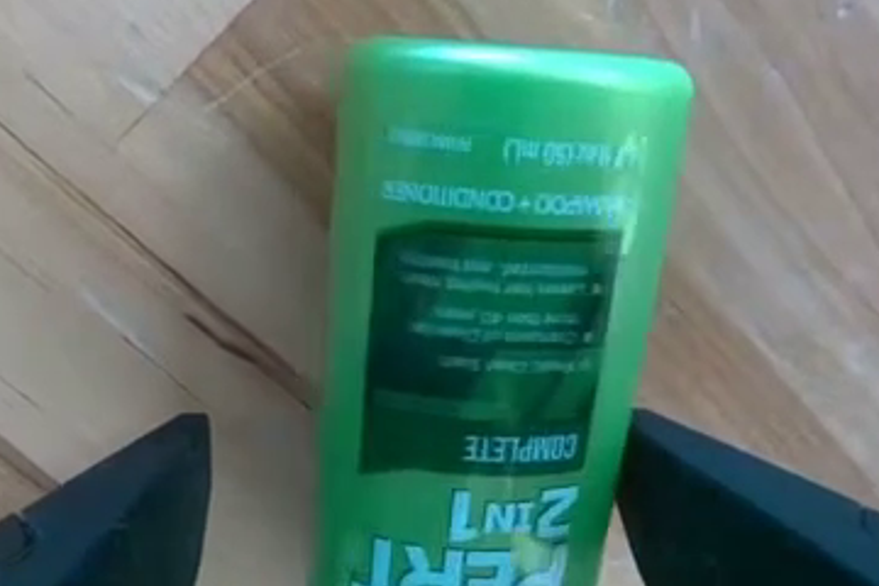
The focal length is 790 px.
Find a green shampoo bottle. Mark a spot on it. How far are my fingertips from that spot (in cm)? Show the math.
Where the fingertips would meet: at (428, 437), depth ≈ 10.9 cm
Green shampoo bottle: at (494, 355), depth ≈ 8.5 cm
Forward = object depth − fingertip depth = 8.5 − 10.9 = -2.4 cm
Right of the fingertips ≈ 0.5 cm
Down from the fingertips ≈ -1.3 cm
Straight-line distance = √(forward² + right² + down²) = √((-2.4)² + 0.5² + (-1.3)²) = 2.8 cm
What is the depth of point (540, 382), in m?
0.087
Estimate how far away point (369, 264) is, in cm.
8.7
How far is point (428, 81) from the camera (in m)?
0.080
